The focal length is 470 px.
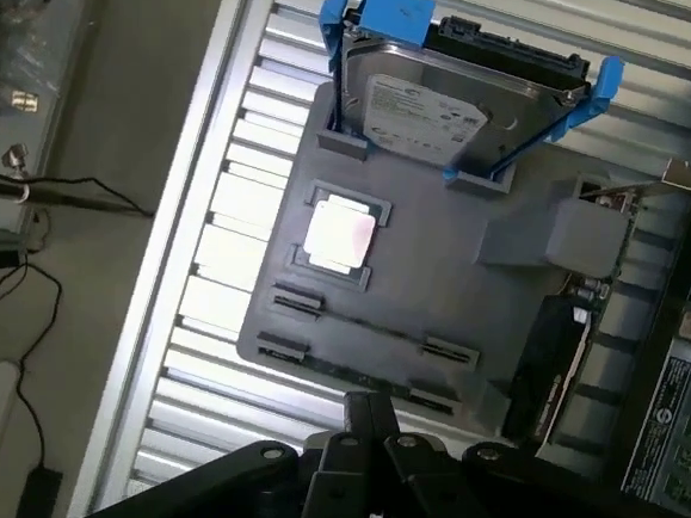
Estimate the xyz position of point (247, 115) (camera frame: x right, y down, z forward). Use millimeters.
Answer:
(-72, -106, 345)

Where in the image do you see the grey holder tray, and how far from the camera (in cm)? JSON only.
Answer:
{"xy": [429, 279], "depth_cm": 33.3}

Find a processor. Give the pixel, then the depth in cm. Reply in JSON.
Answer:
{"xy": [338, 232], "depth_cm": 32.0}

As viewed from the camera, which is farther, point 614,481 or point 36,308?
point 36,308

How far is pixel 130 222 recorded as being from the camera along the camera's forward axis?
3.963ft

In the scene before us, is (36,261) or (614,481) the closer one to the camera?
(614,481)

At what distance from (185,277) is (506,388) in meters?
0.240

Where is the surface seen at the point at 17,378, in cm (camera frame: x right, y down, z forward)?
(-87.7, 32.1, 121.6)

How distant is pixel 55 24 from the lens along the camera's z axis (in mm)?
1072

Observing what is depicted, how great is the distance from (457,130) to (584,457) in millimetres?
259

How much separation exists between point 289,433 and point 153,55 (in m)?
1.151

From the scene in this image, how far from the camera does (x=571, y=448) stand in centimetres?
34.3

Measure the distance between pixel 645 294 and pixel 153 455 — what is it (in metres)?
0.379

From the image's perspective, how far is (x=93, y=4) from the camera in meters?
1.162

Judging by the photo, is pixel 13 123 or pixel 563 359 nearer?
pixel 563 359

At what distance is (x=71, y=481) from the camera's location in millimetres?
1216

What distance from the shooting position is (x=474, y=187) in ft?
1.015

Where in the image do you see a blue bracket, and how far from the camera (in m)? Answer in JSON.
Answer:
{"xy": [398, 16], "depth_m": 0.179}

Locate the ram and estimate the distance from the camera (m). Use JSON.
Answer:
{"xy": [372, 330], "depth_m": 0.332}

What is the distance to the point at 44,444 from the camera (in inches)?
48.01

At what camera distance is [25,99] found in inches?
41.75
